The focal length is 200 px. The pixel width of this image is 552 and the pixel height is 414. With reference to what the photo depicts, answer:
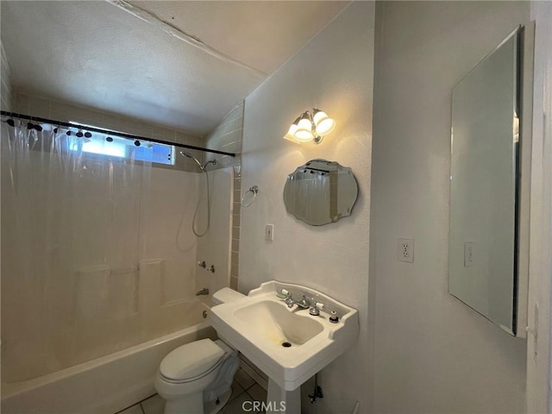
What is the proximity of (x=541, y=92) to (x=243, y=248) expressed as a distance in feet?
5.59

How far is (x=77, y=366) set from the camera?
4.30 ft

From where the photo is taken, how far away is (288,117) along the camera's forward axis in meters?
1.43

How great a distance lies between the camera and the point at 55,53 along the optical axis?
1242 mm

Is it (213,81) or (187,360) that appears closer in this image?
(187,360)

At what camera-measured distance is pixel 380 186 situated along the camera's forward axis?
1.04 m

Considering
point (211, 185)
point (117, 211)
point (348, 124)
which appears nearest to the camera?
point (348, 124)

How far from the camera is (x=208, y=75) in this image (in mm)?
1521

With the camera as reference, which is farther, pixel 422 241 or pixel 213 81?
pixel 213 81

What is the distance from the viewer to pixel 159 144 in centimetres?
189

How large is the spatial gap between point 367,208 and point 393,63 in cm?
77

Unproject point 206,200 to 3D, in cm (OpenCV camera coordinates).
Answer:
(-76, -7, 219)

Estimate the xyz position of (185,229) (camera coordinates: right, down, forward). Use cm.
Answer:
(-101, 26, 222)

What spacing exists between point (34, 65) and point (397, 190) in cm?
239

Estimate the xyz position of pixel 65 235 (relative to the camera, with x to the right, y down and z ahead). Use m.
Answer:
(-1.59, 0.21, 1.50)

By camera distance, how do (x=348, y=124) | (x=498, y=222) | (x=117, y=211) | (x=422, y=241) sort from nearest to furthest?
1. (x=498, y=222)
2. (x=422, y=241)
3. (x=348, y=124)
4. (x=117, y=211)

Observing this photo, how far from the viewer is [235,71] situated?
1.52 m

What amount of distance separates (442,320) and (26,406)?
7.29 ft

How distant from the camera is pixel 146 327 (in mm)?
1844

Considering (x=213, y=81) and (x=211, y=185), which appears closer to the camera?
(x=213, y=81)

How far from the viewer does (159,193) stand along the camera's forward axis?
2037mm

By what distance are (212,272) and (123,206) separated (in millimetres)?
1011

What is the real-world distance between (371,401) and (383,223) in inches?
36.6
